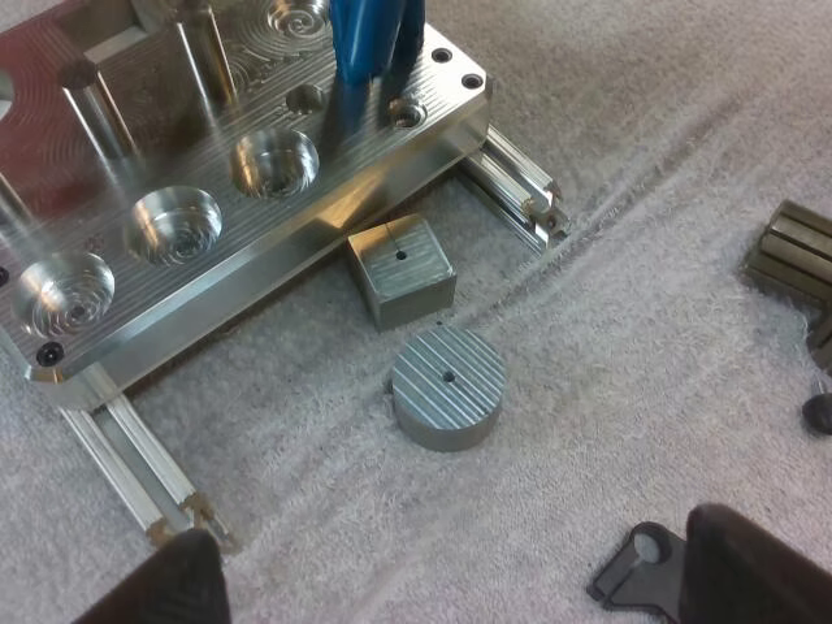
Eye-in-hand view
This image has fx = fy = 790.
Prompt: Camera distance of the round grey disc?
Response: 34.2 cm, roughly.

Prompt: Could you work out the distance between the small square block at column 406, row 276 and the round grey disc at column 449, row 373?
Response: Just about 5.2 cm.

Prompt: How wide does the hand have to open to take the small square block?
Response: I'd estimate 4.2 cm.

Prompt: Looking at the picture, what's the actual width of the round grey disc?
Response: About 4.7 cm.

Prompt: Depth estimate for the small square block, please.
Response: Its depth is about 36.3 cm.

